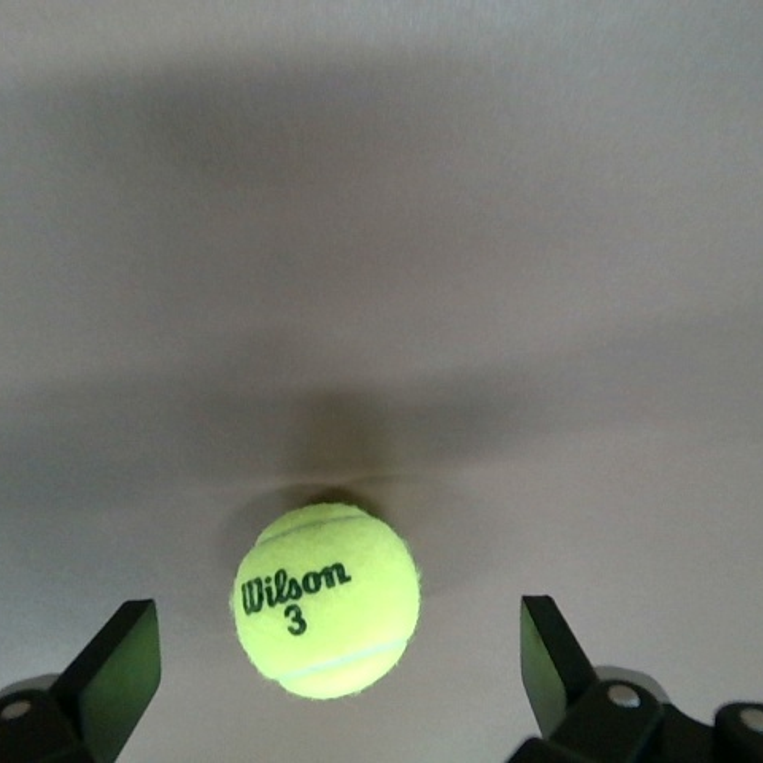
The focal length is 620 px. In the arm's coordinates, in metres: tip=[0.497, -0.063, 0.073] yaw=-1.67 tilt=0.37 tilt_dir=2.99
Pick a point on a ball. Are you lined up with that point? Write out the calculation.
Ball: pixel (325, 595)
Going straight down, the gripper lands at: (353, 440)
Offset right in the image ≈ -0.008 m
Offset up in the image ≈ -0.030 m
Image right, in the arm's axes = (cos(yaw), sin(yaw)) = (cos(-1.67), sin(-1.67)) = (-0.099, -0.995)
Image up, in the arm's axes = (-sin(yaw), cos(yaw)) = (0.995, -0.099)
Move = offset right × image right + offset up × image up = -0.008 × (-0.099, -0.995) + (-0.030) × (0.995, -0.099) = (-0.029, 0.011) m
Goal = tip + move = (0.497, -0.063) + (-0.029, 0.011) = (0.468, -0.052) m
Length of the move = √((-0.029)² + 0.011²) = 0.031 m
Lined up (within 0.02 m)? 0.031 ≥ 0.02, so no
